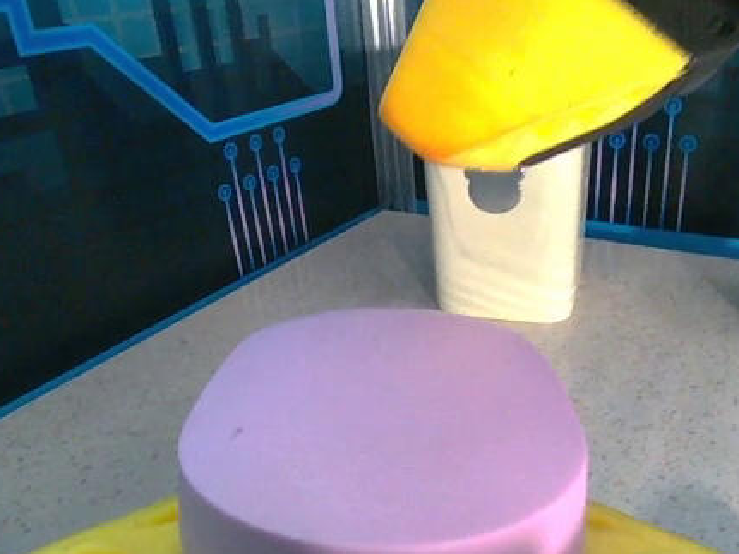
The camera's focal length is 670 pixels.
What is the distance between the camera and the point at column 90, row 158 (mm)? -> 572 millimetres
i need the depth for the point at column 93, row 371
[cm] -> 55.4 centimetres
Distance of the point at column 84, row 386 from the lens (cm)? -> 53.2 centimetres
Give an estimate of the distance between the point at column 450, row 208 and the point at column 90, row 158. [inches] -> 12.2 inches
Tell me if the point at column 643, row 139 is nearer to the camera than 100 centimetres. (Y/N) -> Y
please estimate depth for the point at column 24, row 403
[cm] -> 53.2 centimetres
